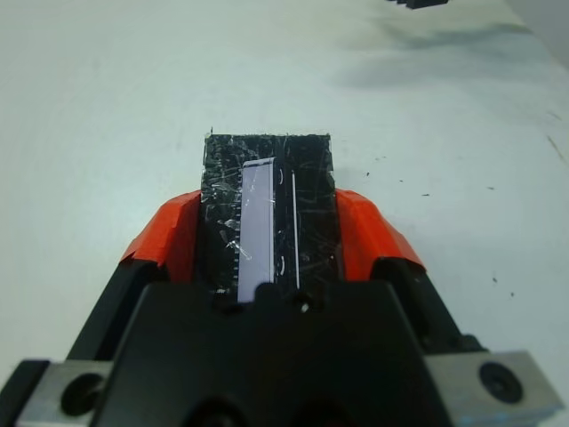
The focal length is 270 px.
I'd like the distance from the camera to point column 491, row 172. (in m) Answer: 0.134 metres.
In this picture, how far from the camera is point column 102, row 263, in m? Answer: 0.106 metres.
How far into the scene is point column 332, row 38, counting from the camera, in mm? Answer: 185 millimetres.
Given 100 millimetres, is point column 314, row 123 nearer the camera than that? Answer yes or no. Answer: No.
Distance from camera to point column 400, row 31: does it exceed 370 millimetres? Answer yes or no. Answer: No.
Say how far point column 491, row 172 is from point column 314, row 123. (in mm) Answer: 93 millimetres.
